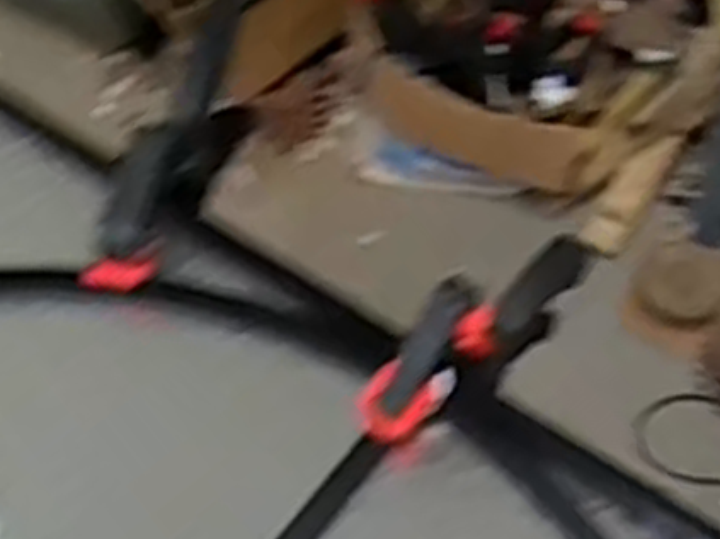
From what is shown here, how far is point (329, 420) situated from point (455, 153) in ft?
3.563

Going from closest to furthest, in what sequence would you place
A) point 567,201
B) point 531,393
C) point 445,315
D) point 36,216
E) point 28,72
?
point 445,315 → point 36,216 → point 531,393 → point 567,201 → point 28,72

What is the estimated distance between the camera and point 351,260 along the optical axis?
1720mm

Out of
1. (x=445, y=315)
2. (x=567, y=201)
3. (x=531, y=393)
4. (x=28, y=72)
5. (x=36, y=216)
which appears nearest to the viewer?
(x=445, y=315)

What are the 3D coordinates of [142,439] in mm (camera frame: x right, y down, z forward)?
(-115, 90, 657)

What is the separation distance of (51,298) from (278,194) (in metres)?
1.123

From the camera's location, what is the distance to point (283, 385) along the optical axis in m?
0.661

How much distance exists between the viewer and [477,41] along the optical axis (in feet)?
5.646

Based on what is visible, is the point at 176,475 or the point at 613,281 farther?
the point at 613,281

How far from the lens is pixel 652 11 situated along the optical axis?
6.097ft

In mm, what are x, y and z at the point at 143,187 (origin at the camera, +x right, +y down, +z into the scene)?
(-122, -46, 702)

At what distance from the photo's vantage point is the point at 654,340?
5.186 feet

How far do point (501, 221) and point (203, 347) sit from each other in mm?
1016

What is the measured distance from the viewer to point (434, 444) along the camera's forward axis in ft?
2.107

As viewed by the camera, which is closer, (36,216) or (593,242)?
(36,216)

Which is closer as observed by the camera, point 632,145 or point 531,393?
point 531,393

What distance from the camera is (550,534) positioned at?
613 millimetres

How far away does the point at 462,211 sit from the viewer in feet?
5.462

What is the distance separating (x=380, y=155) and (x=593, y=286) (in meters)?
0.375

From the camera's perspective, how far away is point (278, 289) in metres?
0.696

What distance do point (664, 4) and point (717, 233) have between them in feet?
1.462

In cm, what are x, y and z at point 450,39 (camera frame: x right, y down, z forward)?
(12.7, -32.1, 171.0)

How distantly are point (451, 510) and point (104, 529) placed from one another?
0.584 feet
